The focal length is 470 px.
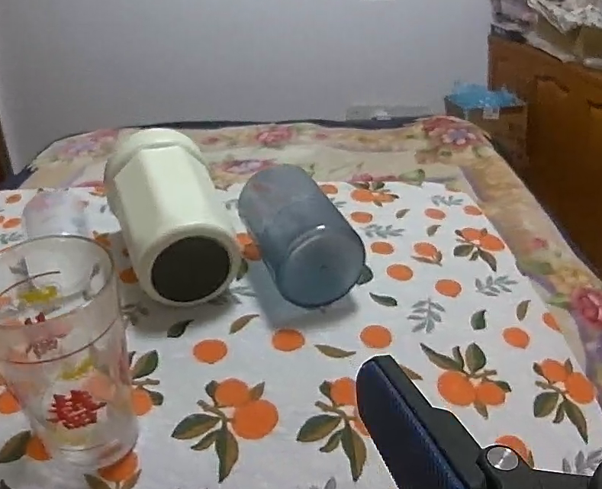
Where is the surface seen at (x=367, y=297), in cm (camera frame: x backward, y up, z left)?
(-33.2, -3.7, -4.8)

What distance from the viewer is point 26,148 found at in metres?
2.21

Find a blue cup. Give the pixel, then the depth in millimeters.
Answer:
[298,237], 295 millimeters

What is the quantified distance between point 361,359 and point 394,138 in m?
1.20

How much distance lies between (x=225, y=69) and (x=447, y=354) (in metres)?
2.07

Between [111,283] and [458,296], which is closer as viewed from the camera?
[111,283]

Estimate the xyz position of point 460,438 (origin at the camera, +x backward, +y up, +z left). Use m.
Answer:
(-0.085, -0.038, -0.034)

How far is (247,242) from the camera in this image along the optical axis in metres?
0.39

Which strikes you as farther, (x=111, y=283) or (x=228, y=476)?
(x=228, y=476)

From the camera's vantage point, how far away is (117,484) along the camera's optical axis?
195 mm

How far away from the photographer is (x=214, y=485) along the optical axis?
203 mm

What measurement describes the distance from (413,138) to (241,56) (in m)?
1.08

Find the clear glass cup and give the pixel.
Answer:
(60, 350)

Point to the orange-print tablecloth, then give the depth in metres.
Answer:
(259,480), 0.208 metres

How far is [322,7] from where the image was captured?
198.0cm

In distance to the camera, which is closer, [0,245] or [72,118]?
[0,245]

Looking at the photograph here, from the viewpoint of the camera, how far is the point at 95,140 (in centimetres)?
134.9

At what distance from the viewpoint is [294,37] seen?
2047 millimetres

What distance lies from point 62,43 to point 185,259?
2.20 m

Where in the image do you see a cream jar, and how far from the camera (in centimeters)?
(169, 221), 28.2 centimeters

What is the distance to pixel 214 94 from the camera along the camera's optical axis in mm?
2157
